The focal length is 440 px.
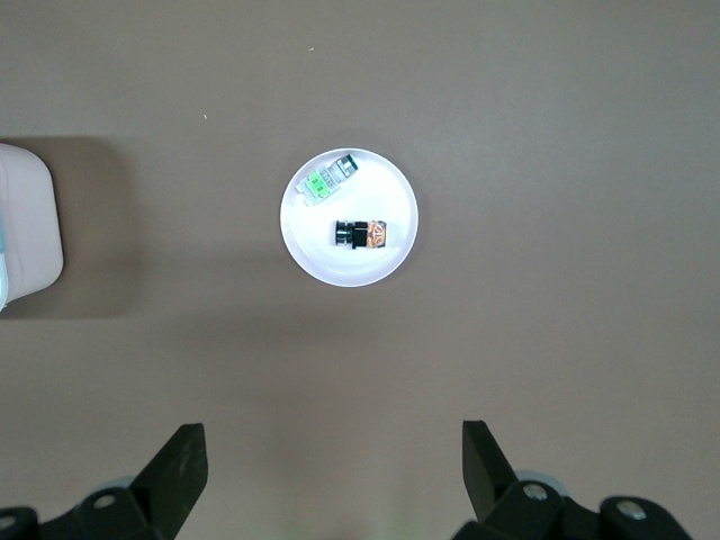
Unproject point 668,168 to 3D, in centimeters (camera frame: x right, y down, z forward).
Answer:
(40.7, -13.8, 57.3)

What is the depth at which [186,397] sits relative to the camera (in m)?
0.655

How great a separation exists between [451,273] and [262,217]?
274mm

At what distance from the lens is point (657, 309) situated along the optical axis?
606 mm

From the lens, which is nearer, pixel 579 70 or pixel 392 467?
pixel 579 70

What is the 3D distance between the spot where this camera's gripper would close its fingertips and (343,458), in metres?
0.547

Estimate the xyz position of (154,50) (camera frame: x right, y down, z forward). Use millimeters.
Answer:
(-276, -295, 573)

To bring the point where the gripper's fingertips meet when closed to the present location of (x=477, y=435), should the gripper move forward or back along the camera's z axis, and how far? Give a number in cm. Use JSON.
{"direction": "back", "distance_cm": 3.0}

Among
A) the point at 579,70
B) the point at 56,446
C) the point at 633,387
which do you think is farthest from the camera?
the point at 56,446

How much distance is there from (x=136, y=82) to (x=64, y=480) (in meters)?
0.621

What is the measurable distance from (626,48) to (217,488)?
0.853 m

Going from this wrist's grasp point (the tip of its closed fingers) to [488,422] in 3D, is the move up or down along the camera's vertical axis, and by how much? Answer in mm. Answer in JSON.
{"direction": "down", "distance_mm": 164}

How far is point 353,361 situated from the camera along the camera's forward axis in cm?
63.5

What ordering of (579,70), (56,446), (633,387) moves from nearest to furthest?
1. (579,70)
2. (633,387)
3. (56,446)

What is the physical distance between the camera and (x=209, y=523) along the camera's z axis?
69.1 cm

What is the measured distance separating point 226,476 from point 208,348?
0.210 m

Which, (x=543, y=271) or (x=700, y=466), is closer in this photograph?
(x=543, y=271)

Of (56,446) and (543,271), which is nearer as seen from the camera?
(543,271)

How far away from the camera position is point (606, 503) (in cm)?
9.9

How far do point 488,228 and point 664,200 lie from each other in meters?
0.237

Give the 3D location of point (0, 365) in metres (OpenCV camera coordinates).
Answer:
(-0.552, 0.142, 0.658)

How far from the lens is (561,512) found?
3.84 inches

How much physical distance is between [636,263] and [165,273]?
66.1 centimetres

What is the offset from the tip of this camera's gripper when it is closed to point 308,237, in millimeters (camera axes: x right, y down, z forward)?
(-64, -107, 440)

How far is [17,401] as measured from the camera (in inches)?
26.24

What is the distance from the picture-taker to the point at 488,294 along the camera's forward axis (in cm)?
61.1

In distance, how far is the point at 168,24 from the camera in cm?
56.7
